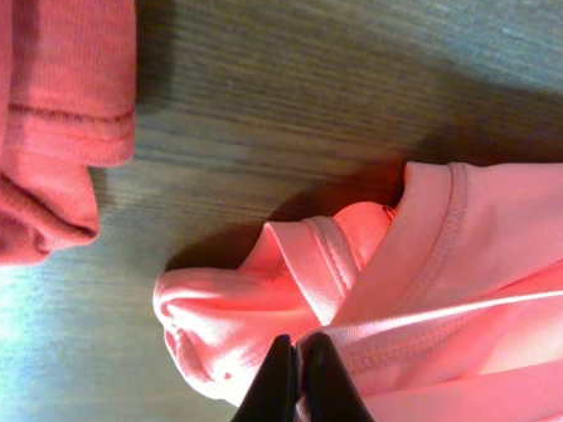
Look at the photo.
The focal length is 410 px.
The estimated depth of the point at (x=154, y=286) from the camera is 17.5 cm.
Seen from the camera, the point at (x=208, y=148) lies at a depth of 13.0 cm.
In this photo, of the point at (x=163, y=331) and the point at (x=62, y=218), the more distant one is the point at (x=163, y=331).
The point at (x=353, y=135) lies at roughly 13.4 cm from the camera.
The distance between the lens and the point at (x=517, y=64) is 12.3 cm.
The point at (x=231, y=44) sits 10.9 cm from the camera.
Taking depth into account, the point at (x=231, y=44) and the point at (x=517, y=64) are 8.8 cm apart.
